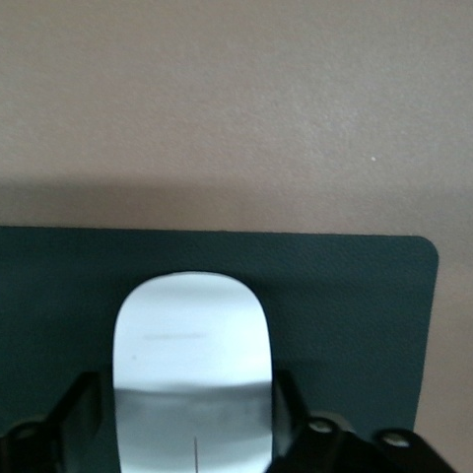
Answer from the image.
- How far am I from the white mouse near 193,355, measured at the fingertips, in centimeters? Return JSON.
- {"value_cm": 3.2}
